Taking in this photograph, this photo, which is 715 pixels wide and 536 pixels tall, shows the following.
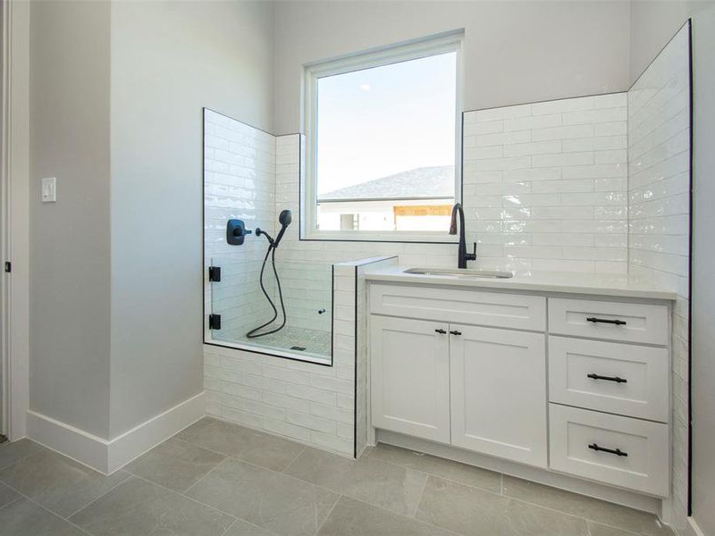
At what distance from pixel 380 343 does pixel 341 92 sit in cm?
198

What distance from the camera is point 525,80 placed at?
209cm

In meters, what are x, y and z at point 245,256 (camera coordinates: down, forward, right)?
(-0.08, 2.49, -0.80)

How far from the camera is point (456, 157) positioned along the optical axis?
2.32 meters

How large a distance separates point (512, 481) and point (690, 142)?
1.54m

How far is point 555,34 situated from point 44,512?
3.37 m

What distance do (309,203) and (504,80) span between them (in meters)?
1.56

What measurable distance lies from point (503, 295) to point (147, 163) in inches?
73.4

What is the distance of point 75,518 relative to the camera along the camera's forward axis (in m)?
1.35

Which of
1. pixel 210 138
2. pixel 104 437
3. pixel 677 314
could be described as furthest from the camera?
pixel 210 138

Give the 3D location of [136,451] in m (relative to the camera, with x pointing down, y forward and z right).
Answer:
(0.92, 1.75, -1.10)

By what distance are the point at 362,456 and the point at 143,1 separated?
255 centimetres

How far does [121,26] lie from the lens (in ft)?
5.47

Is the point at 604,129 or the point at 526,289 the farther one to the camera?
the point at 604,129

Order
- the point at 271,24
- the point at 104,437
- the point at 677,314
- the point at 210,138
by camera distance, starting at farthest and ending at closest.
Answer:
the point at 271,24, the point at 210,138, the point at 104,437, the point at 677,314

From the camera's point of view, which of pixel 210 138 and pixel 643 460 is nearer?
pixel 643 460

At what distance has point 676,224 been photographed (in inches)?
53.9

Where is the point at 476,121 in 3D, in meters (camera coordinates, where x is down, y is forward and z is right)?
(-0.91, 2.19, 0.74)

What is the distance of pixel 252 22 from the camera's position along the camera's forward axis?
255cm

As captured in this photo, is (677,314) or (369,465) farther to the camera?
(369,465)

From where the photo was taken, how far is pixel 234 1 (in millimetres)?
2379

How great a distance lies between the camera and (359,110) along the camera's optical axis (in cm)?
266

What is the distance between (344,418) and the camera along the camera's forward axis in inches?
70.4
